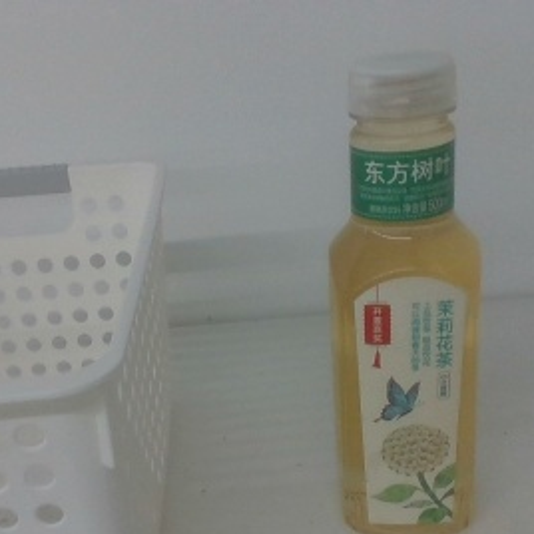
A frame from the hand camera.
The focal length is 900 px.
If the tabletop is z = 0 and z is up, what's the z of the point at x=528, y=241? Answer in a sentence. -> Measured up from the tabletop, the point at x=528, y=241 is at 3.5 cm.
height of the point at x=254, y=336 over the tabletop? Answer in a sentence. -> Relative to the tabletop, the height of the point at x=254, y=336 is 0.0 cm.
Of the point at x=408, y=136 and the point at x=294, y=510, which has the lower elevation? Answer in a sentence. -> The one that's lower is the point at x=294, y=510.
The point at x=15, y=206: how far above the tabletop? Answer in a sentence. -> Relative to the tabletop, the height of the point at x=15, y=206 is 12.6 cm.
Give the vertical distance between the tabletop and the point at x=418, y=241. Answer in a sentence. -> Measured up from the tabletop, the point at x=418, y=241 is at 14.4 cm.
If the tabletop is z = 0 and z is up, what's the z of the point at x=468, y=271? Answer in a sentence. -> Measured up from the tabletop, the point at x=468, y=271 is at 12.9 cm.
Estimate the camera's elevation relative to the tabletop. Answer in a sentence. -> The camera is 26.5 cm above the tabletop.
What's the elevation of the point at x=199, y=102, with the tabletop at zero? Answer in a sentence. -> Relative to the tabletop, the height of the point at x=199, y=102 is 15.3 cm.
